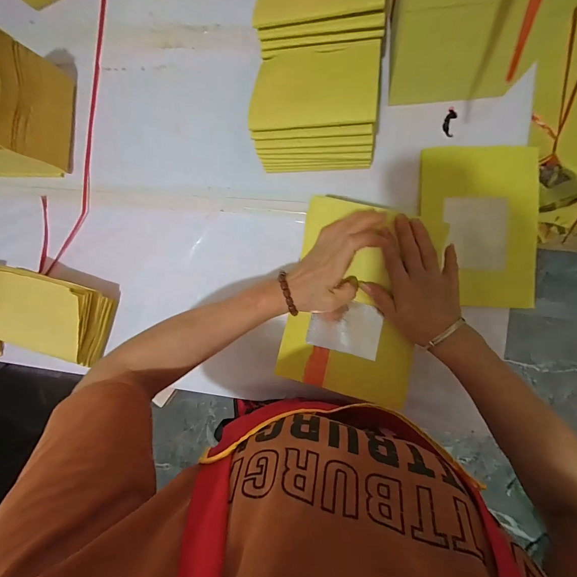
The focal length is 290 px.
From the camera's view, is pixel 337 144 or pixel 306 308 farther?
pixel 337 144

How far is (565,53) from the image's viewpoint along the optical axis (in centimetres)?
68.8

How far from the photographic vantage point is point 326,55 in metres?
0.37

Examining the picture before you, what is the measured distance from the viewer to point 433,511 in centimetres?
17.7

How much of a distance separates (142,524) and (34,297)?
1.442 ft

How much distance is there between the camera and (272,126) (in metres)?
0.39

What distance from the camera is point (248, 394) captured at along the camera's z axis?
1.538ft

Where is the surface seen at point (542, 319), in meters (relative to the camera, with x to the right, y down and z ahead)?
(1.048, 0.128, 1.205)

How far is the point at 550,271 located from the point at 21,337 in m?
1.72

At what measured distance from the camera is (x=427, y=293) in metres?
0.33

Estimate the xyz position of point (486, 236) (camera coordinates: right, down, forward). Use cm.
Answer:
(28.9, -7.5, 42.7)

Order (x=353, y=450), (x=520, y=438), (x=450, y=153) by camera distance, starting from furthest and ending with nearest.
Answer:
(x=450, y=153), (x=520, y=438), (x=353, y=450)

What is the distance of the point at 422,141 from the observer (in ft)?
1.46

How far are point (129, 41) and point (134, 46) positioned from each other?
1.4 centimetres

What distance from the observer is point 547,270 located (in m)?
1.24

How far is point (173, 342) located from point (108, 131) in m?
0.43

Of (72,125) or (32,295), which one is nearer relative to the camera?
(32,295)

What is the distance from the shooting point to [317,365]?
36.5cm

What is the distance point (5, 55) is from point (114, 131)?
145mm

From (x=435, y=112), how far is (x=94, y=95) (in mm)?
569

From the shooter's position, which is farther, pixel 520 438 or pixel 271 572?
pixel 520 438

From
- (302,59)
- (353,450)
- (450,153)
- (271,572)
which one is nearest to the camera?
(271,572)

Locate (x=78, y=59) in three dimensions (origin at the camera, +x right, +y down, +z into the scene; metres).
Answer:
(-0.372, -0.405, 0.527)
